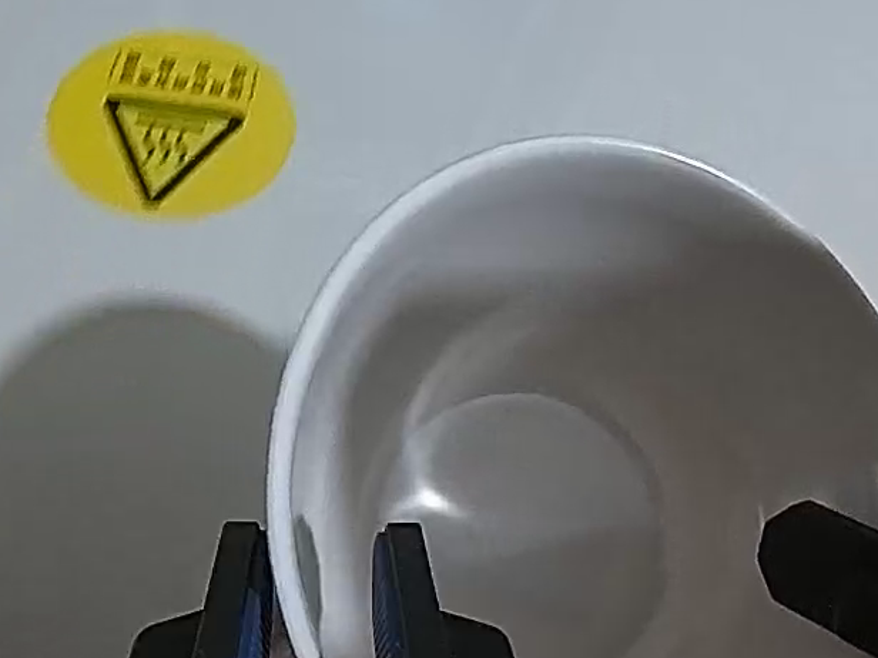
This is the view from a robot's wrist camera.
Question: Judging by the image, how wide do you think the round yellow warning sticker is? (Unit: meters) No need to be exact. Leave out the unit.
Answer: 0.10

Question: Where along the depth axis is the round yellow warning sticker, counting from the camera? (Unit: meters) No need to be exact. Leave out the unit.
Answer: 0.34

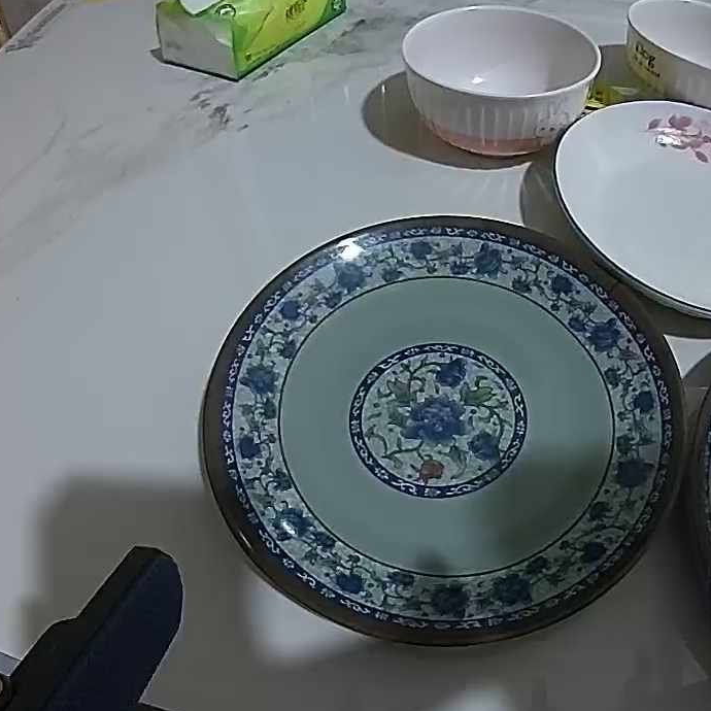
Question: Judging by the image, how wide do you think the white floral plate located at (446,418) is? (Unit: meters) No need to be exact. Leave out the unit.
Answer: 0.19

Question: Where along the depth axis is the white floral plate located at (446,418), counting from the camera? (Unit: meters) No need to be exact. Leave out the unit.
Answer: 0.27

